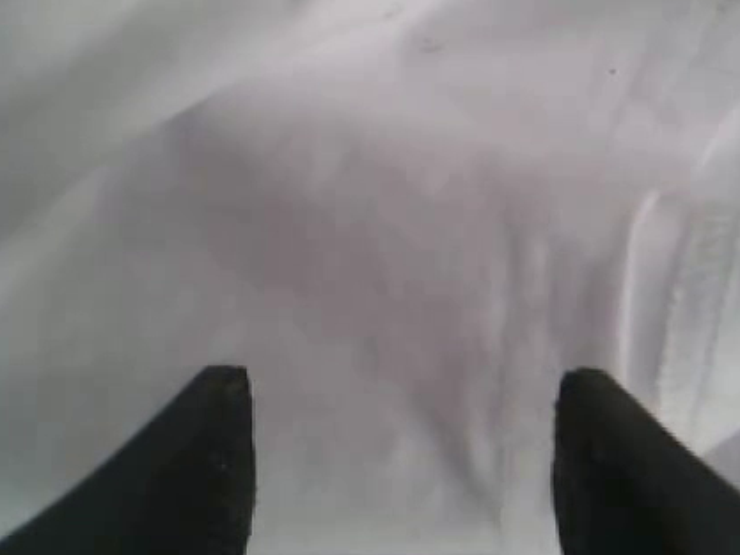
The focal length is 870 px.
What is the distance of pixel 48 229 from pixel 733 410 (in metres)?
0.143

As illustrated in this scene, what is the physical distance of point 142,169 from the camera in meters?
0.186

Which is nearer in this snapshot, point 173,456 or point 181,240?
point 173,456

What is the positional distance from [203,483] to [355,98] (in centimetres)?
9.8

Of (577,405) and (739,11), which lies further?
(739,11)

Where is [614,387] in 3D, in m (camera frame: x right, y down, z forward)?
(0.031, 0.014, 0.111)

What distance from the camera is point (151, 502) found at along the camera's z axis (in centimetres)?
8.5

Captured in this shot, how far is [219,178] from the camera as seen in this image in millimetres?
181

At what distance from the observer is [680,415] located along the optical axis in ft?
0.568

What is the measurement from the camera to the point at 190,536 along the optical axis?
0.304ft

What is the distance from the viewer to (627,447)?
9.5 cm

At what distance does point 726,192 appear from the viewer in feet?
0.547

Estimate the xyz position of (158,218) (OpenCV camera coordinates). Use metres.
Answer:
(-0.044, -0.012, 0.186)

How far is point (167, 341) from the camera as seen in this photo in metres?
0.186

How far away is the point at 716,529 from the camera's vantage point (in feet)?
0.262

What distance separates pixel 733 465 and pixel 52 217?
0.486 feet

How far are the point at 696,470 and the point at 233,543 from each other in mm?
55

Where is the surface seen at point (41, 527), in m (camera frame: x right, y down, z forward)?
(-0.029, 0.022, 0.081)

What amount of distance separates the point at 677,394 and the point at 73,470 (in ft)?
0.413

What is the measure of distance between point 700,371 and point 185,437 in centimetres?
11.1
